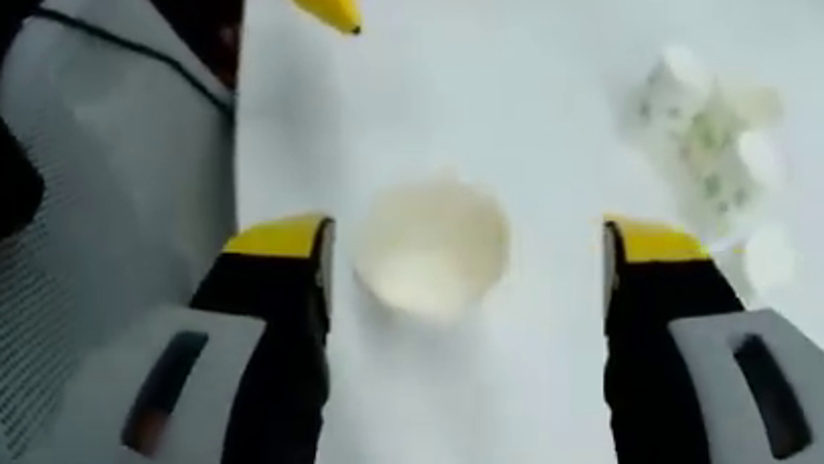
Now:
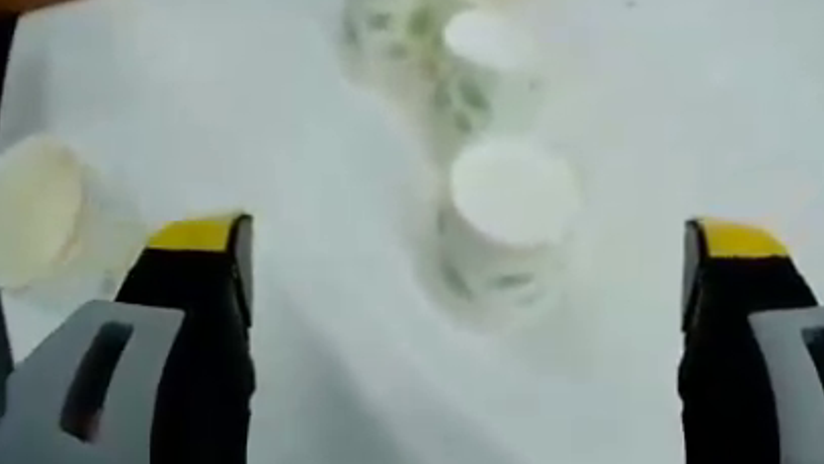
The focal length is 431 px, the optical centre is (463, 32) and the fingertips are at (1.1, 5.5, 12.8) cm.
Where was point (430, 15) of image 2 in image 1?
[707, 117]
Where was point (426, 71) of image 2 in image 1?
[682, 155]
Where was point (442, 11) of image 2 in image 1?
[724, 120]
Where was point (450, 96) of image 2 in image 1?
[721, 190]
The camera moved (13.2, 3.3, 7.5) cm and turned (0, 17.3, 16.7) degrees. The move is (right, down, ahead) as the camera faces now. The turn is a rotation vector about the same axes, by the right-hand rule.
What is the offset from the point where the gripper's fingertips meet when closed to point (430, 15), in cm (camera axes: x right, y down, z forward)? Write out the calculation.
Match in image 1: (707, 117)
Lens distortion: too large to triangulate
Depth by eye ≈ 27.0 cm
Right of the camera = (x − centre x) × depth ÷ focal length = (430 − 463) × 27.0 ÷ 431 = -2.1 cm
Down from the camera = (y − centre y) × depth ÷ focal length = (15 − 32) × 27.0 ÷ 431 = -1.1 cm
From the fingertips = (right, down, depth) − fingertips = (-2.1, -1.1, 27.0) − (1.1, 5.5, 12.8) = (-3.2, -6.6, 14.2) cm
Between the fingers? no
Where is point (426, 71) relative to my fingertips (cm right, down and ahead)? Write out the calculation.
Match in image 1: (682, 155)
Lens distortion: too large to triangulate
Depth by eye ≈ 30.4 cm
Right of the camera = (x − centre x) × depth ÷ focal length = (426 − 463) × 30.4 ÷ 431 = -2.6 cm
Down from the camera = (y − centre y) × depth ÷ focal length = (71 − 32) × 30.4 ÷ 431 = 2.8 cm
From the fingertips = (right, down, depth) − fingertips = (-2.6, 2.8, 30.4) − (1.1, 5.5, 12.8) = (-3.7, -2.7, 17.6) cm
Between the fingers? no
